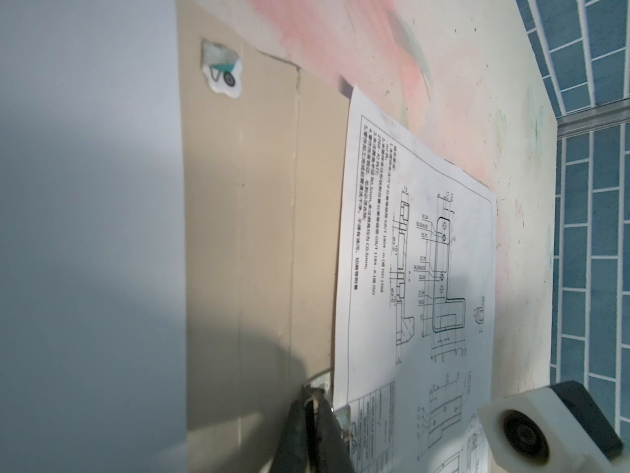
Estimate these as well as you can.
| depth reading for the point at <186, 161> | 70 mm |
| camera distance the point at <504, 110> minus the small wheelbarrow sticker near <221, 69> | 214 mm |
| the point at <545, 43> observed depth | 420 mm |
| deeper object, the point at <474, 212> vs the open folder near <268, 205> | The point at <474, 212> |
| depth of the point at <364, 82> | 126 mm |
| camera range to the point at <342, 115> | 113 mm |
